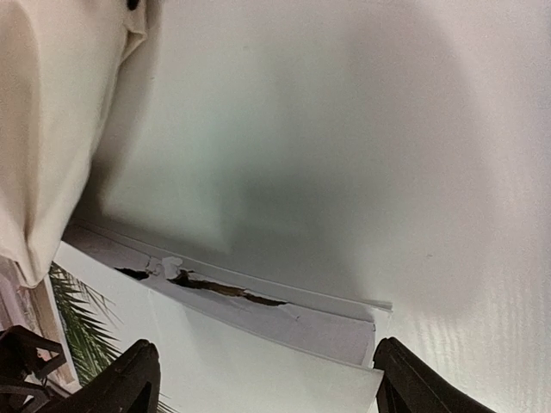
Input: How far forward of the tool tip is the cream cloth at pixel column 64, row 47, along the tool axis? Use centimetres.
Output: 7.3 cm.
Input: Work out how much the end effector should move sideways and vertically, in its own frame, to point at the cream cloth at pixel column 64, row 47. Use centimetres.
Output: 10.5 cm left; 11.1 cm up.
